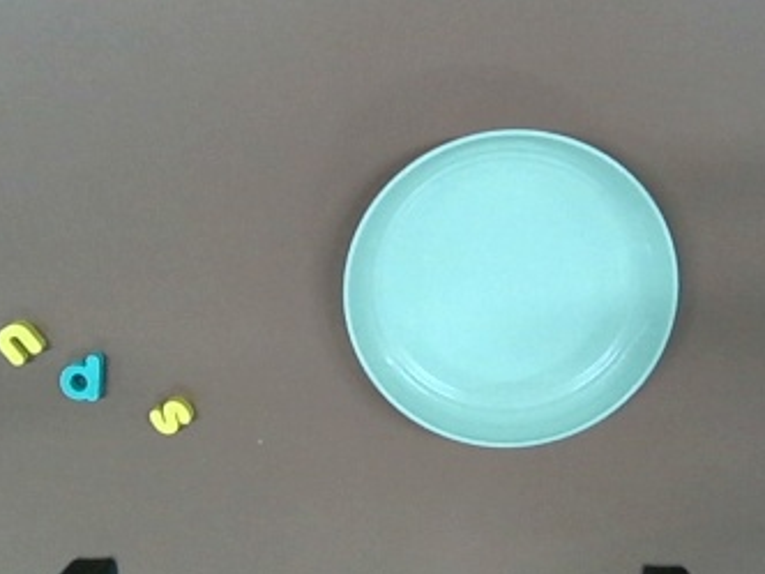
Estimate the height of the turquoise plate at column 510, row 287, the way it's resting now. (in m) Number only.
0.017
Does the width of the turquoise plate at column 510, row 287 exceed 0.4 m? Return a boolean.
false
